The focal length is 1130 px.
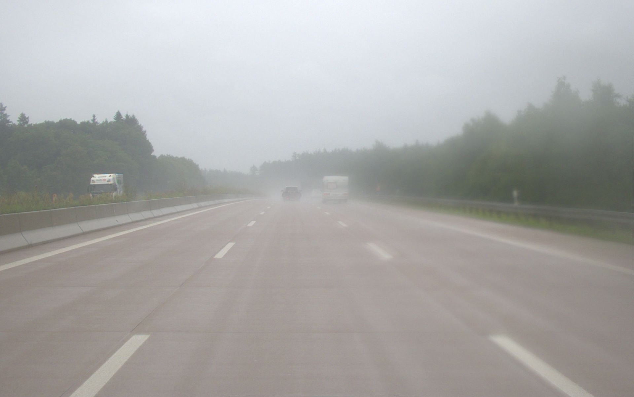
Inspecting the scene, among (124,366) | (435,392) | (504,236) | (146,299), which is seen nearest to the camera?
(435,392)

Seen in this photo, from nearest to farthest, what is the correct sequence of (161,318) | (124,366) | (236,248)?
(124,366) → (161,318) → (236,248)

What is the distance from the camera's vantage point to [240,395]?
8.06m

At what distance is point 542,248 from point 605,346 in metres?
16.3

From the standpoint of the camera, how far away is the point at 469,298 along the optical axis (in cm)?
1506

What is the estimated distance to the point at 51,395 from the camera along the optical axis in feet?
26.5

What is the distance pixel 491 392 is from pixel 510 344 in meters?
2.67

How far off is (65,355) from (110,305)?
3967mm

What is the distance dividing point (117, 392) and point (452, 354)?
10.8ft

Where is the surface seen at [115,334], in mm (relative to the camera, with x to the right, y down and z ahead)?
(-2014, 1401, 11434)

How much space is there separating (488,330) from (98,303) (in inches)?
202

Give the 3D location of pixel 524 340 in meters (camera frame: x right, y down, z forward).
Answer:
(1.98, 1.37, 10.73)

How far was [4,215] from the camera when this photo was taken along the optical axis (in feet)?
81.4

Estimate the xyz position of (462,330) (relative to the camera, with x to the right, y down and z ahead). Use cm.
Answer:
(154, 141, 1182)

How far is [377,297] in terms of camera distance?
15.4m

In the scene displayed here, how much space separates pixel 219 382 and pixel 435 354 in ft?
7.63

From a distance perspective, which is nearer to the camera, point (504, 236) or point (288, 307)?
point (288, 307)

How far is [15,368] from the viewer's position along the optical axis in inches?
373

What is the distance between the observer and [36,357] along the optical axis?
31.9 ft

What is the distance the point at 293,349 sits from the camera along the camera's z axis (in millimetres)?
10413

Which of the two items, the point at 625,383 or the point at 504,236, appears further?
the point at 504,236

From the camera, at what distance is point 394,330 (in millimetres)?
11669

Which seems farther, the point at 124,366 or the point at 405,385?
the point at 124,366
